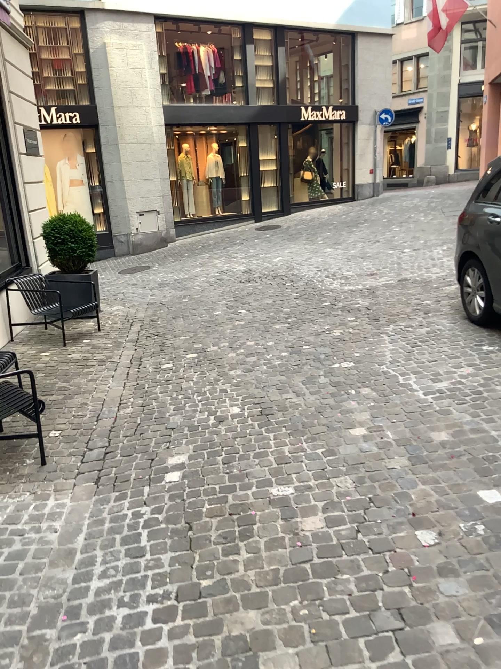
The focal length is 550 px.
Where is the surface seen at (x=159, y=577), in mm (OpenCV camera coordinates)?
(-364, 1009, 2238)

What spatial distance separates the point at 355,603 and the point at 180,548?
80 centimetres

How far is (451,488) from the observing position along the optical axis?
257 cm

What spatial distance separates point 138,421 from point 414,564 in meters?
2.24

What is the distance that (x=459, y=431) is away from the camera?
3104mm

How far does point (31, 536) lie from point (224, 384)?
79.2 inches

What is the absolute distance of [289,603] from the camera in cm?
201

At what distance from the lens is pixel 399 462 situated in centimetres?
287

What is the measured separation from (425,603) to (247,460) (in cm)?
134

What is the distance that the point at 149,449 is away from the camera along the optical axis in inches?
134

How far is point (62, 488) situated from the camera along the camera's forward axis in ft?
9.93

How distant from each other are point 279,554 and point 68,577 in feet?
2.90

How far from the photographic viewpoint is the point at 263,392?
409 centimetres

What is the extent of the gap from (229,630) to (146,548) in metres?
0.64

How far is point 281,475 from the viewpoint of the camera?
114 inches

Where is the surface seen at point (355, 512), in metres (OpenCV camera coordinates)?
(0.48, 0.83, 2.50)

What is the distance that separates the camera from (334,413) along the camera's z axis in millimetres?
3576

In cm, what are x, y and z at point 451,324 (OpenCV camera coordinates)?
(181, -3, 498)
